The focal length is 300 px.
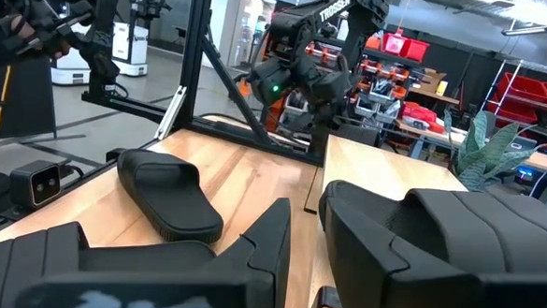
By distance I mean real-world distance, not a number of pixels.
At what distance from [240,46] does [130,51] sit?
5.235 feet

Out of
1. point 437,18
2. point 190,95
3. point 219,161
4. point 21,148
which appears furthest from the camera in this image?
point 437,18

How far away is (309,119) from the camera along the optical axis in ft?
1.929

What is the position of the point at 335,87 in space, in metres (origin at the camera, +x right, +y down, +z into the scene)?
(0.117, -0.125, 0.568)

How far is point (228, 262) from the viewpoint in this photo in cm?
6.0

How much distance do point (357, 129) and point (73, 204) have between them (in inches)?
19.84

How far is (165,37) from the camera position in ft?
15.367

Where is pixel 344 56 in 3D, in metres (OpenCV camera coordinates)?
(0.161, -0.220, 0.679)

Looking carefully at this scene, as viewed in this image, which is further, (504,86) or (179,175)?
(504,86)

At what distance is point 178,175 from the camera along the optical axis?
47.7 centimetres

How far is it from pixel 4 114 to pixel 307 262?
2589 mm

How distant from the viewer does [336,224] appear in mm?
87

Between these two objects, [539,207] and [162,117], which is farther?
[162,117]

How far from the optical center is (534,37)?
401.3 cm

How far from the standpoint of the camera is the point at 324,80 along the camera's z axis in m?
0.570

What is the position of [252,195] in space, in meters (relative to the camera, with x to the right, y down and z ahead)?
(-0.037, 0.075, 0.552)

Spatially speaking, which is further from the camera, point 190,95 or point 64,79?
point 64,79

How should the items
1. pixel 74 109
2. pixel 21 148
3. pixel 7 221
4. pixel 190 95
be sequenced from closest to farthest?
pixel 7 221, pixel 190 95, pixel 21 148, pixel 74 109

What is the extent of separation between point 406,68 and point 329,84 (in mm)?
1854

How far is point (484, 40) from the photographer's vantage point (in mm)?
4179

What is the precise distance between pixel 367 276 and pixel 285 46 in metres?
0.536

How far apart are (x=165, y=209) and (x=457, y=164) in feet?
1.819

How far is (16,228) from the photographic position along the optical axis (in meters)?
0.351
